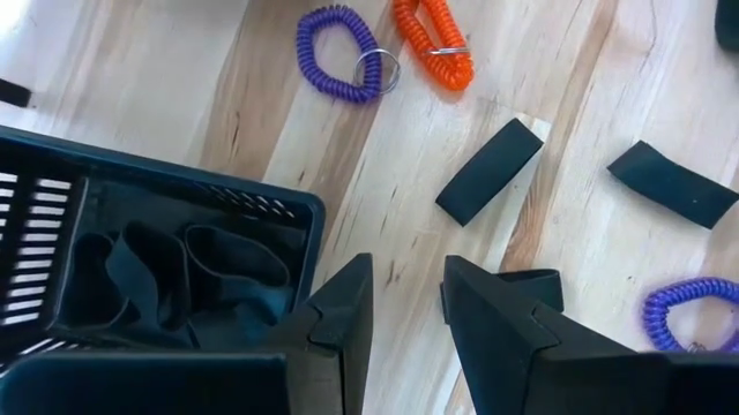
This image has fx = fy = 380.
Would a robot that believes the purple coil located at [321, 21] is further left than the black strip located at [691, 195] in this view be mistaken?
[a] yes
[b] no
b

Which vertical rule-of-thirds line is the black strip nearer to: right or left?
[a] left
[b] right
b

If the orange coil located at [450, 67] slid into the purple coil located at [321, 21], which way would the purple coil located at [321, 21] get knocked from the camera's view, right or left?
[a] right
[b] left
b

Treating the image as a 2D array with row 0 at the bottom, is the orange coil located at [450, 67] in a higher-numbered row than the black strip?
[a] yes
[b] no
a

